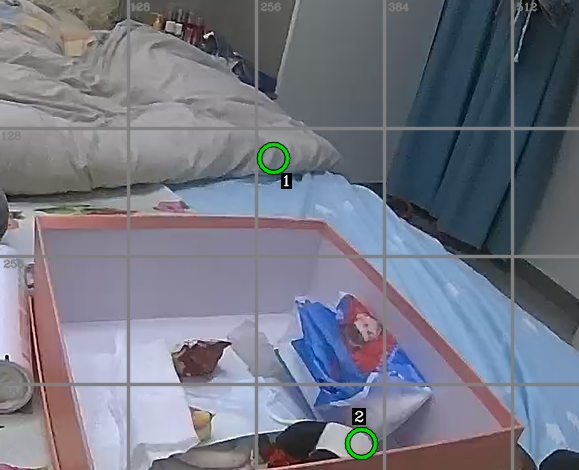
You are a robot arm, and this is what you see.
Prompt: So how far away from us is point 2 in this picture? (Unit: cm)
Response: About 47.2 centimetres.

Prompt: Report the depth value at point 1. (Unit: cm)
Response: About 110.3 centimetres.

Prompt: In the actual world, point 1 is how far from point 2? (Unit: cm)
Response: About 69.7 centimetres.

